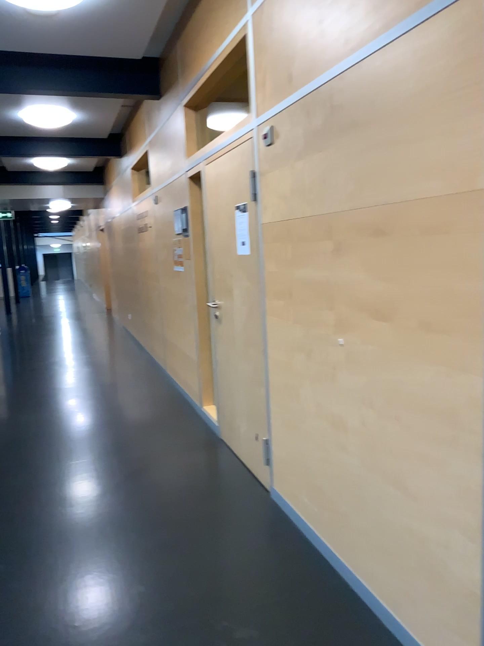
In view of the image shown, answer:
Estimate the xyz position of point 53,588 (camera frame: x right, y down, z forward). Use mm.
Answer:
(-817, 1181, 2328)

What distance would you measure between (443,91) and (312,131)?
81 centimetres

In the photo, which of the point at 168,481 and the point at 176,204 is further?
the point at 176,204

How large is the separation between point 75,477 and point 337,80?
9.15 ft

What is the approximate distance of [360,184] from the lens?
191 cm

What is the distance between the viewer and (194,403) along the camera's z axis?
482cm

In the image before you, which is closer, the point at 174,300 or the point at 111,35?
the point at 111,35

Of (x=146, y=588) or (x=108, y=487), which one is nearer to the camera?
(x=146, y=588)

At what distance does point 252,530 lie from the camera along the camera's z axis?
272 cm

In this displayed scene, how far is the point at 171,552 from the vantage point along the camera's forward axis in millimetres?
2555

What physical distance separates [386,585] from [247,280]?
1.73 meters

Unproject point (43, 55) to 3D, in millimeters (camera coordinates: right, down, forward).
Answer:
(-1592, -2090, 4305)

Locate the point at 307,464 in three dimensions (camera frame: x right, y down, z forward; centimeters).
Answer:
(32, 71, 257)

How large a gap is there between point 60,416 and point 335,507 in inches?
120

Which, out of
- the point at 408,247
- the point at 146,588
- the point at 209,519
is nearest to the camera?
the point at 408,247

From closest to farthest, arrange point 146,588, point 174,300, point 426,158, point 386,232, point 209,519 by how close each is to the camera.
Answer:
point 426,158 → point 386,232 → point 146,588 → point 209,519 → point 174,300

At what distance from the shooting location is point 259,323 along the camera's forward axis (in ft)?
9.86

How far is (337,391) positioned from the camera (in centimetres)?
221

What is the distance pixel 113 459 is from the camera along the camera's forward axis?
12.2ft

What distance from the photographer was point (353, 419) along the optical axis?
2.11 m

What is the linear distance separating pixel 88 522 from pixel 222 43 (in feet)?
9.21

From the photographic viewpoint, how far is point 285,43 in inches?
94.9

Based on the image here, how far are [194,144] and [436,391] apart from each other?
329 centimetres
